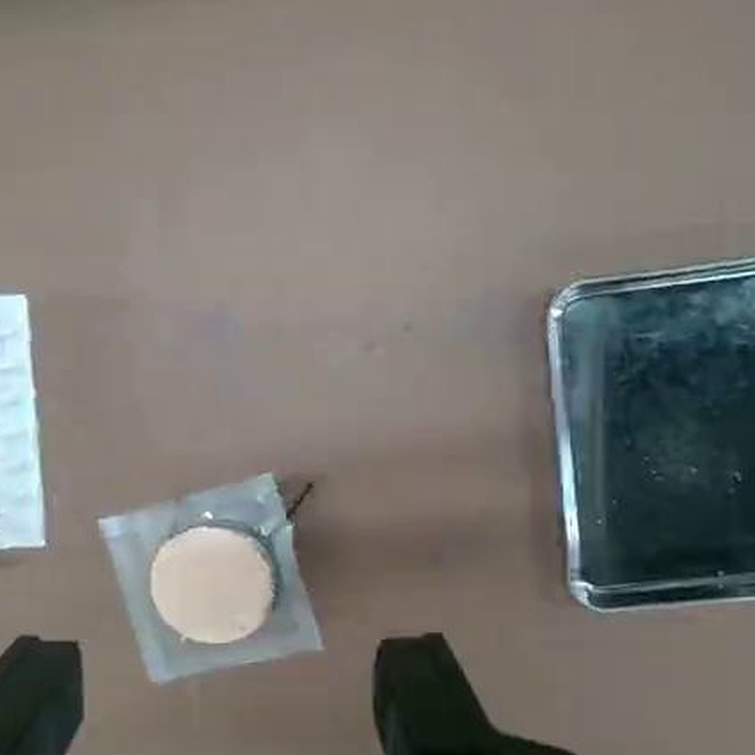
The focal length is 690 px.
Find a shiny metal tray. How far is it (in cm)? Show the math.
Pixel: (697, 436)
Opposite edges: (689, 266), (715, 603)
Size in pixels = sqrt((715 - 689)^2 + (603 - 266)^2) = 338 px
Actual size: about 26.7 cm
Distance = focal length * actual size / size in pixels = 690 * 26.7 / 338 = 54.5 cm
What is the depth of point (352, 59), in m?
0.532
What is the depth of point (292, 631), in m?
0.467
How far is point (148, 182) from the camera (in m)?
0.561
